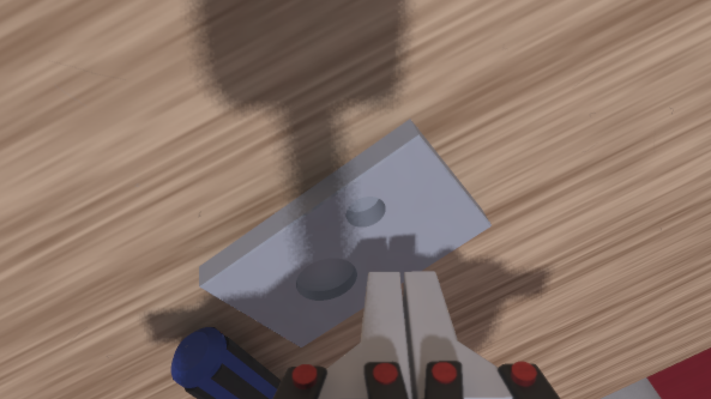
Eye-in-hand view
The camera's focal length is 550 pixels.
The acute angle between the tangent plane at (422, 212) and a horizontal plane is 0 deg.
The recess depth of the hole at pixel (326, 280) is 4 millimeters.
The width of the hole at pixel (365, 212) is 11 millimeters.
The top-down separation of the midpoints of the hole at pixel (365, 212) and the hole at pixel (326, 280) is 28 millimeters.
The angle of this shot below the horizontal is 47 deg.
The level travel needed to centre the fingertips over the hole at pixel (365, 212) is 6 millimeters.
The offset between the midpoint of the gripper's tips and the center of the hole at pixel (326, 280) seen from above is 25 millimeters.
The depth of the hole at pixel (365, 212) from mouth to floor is 7 millimeters.
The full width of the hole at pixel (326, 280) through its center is 19 millimeters.
